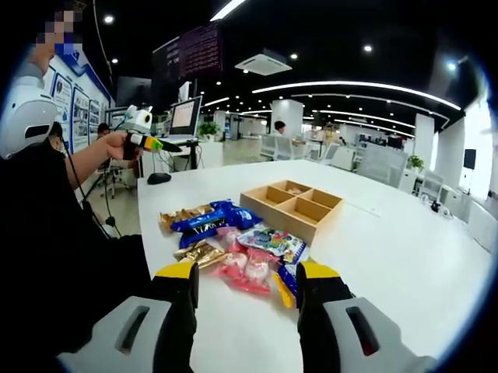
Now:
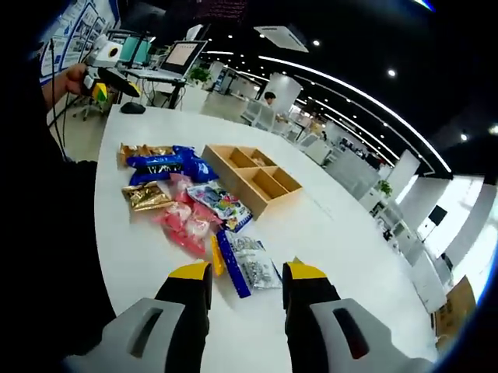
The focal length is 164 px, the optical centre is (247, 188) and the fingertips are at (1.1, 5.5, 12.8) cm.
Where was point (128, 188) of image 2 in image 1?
[180, 252]
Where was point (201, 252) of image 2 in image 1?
[266, 292]
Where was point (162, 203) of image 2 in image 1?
[217, 258]
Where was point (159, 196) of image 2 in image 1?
[212, 252]
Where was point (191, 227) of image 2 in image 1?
[251, 271]
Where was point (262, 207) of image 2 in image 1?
[312, 232]
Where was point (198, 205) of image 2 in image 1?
[252, 250]
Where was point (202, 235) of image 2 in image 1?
[264, 276]
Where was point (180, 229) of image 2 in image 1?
[242, 276]
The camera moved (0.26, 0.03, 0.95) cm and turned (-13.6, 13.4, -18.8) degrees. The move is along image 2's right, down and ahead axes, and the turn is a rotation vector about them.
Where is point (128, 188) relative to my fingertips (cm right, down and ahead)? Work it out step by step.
Same point in image 1: (180, 252)
Lens distortion: too large to triangulate
Estimated depth ≈ 20.7 cm
Right of the camera ≈ -18.5 cm
Down from the camera ≈ -0.1 cm
Offset = (right, down, depth) - fingertips = (-18.5, -0.1, 20.7) - (1.1, 5.5, 12.8) = (-19.6, -5.6, 7.9) cm
Would closing now pinch that exact spot? no
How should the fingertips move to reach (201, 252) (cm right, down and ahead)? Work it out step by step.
Same point in image 1: (266, 292)
Lens distortion: too large to triangulate
Estimated depth ≈ 19.1 cm
Right of the camera ≈ -5.9 cm
Down from the camera ≈ 8.1 cm
Offset = (right, down, depth) - fingertips = (-5.9, 8.1, 19.1) - (1.1, 5.5, 12.8) = (-7.0, 2.6, 6.3) cm
Would closing now pinch that exact spot? no
